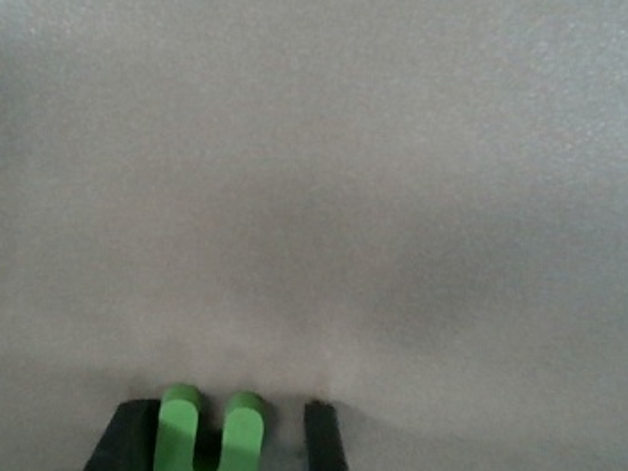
the point at (414, 371)–the small green n-shaped letter @ (236, 464) distance	0.045 m
3D dist the point at (322, 75) to the point at (448, 305)	0.058 m
point-to-point distance the point at (275, 391)–the point at (0, 359)	0.062 m
the point at (322, 75) distance from lens	0.145 m
the small green n-shaped letter @ (236, 464) range from camera	0.152 m
true distance the point at (487, 9) to the point at (450, 170)	0.034 m
the point at (275, 391) distance from lens	0.158 m
